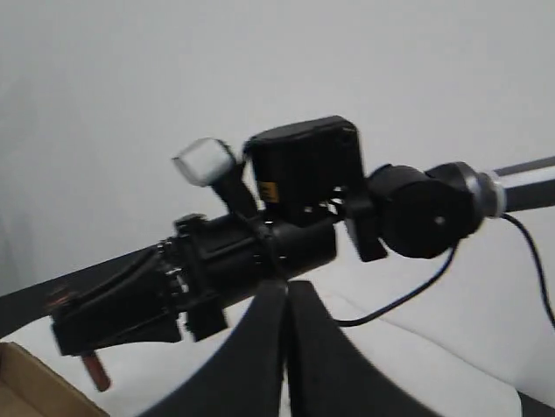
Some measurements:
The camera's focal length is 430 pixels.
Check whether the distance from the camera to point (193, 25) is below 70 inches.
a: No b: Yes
b
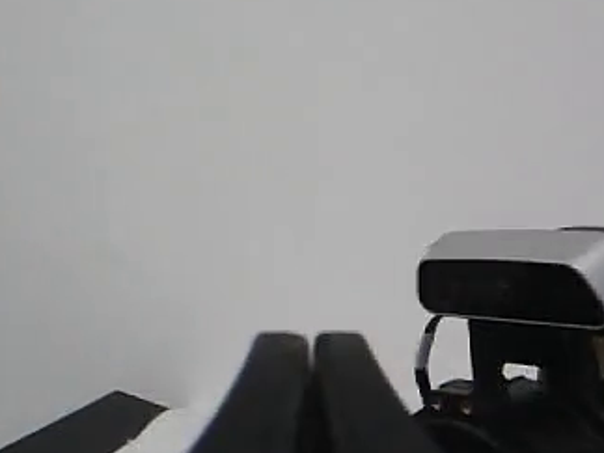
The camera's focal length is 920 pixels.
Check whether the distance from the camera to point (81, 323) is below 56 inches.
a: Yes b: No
a
